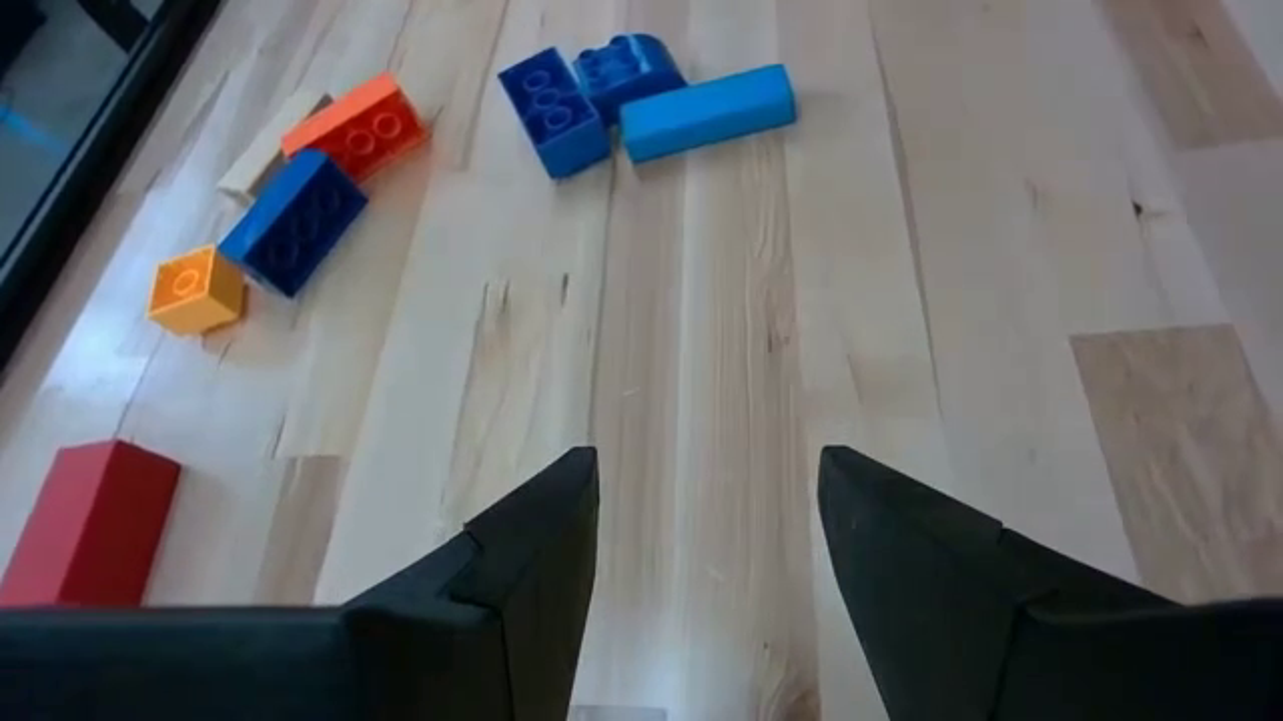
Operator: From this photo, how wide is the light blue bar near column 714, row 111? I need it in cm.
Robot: 2.6 centimetres
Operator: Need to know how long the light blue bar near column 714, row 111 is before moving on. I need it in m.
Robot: 0.075 metres
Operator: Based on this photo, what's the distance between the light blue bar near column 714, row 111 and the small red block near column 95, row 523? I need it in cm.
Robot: 29.1 centimetres
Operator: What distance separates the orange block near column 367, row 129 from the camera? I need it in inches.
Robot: 12.8 inches
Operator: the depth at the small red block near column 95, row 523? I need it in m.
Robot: 0.237 metres
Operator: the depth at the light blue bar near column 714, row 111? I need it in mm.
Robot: 281 millimetres
